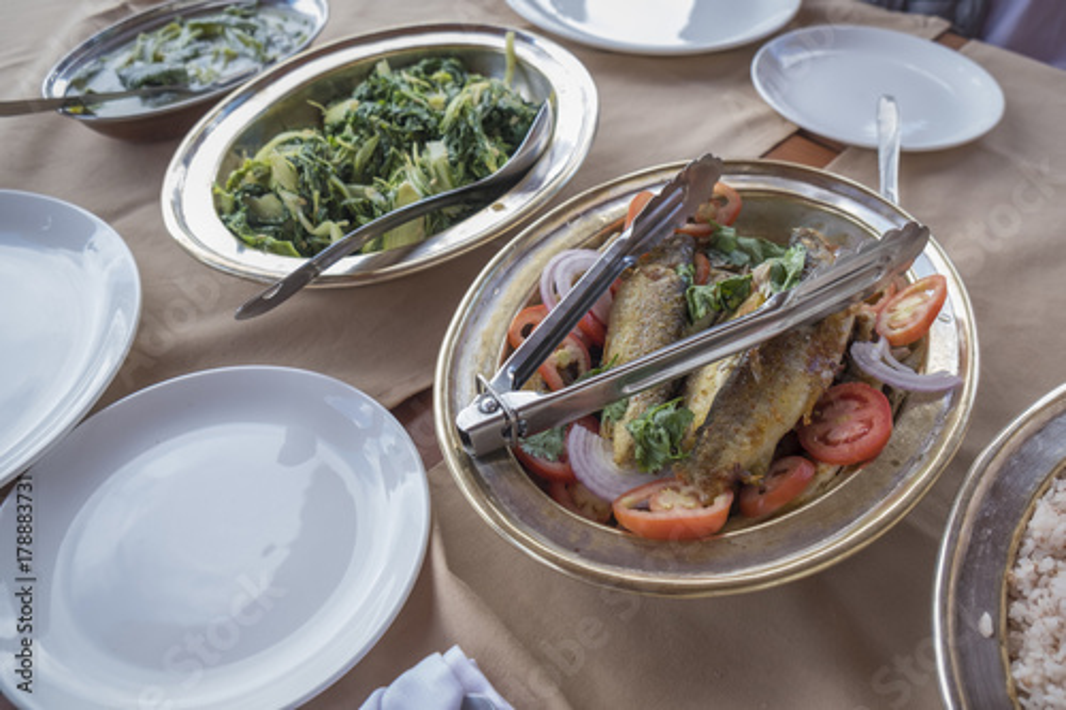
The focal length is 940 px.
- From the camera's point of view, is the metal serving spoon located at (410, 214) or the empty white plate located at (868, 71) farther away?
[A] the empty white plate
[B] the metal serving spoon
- A
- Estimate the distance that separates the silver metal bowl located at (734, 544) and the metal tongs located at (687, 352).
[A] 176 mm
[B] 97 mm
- B
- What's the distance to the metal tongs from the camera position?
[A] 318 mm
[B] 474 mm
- B
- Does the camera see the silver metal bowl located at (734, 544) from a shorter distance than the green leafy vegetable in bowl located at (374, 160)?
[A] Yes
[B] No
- A
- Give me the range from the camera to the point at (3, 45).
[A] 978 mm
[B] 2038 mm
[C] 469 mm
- A
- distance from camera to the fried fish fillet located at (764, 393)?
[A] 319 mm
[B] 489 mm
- B
